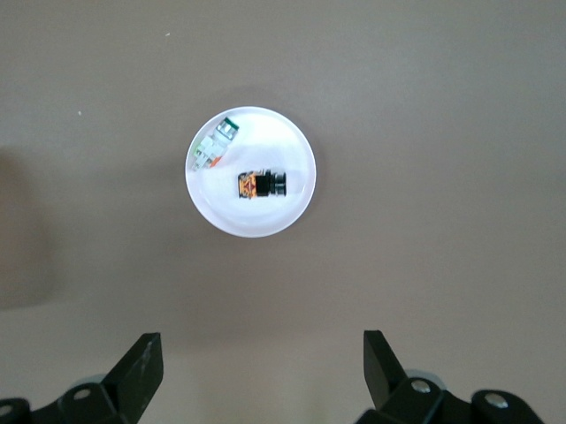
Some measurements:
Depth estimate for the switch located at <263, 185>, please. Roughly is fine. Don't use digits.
forty-eight centimetres

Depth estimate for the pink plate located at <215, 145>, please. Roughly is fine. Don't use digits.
forty-six centimetres

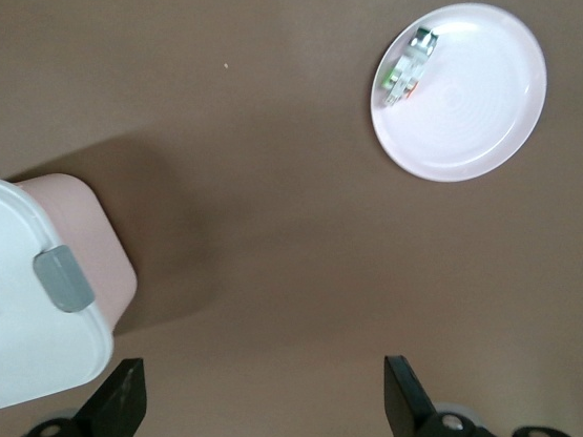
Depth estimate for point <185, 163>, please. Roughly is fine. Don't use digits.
fifty centimetres

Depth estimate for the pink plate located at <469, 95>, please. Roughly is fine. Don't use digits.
forty-five centimetres

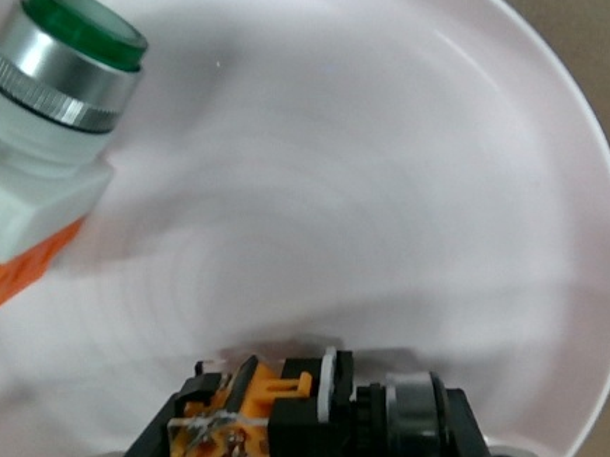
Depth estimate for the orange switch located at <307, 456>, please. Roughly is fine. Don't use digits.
twelve centimetres

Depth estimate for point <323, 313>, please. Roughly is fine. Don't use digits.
fifteen centimetres

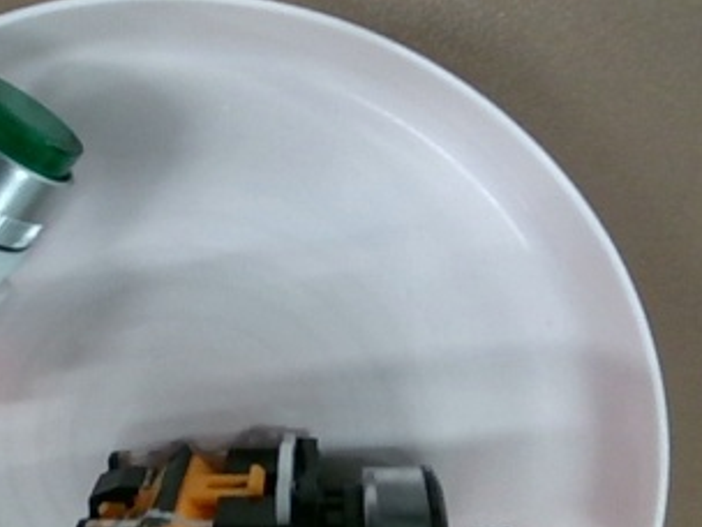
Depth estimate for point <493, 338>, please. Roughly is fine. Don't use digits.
eighteen centimetres

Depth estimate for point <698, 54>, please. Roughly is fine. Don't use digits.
seventeen centimetres

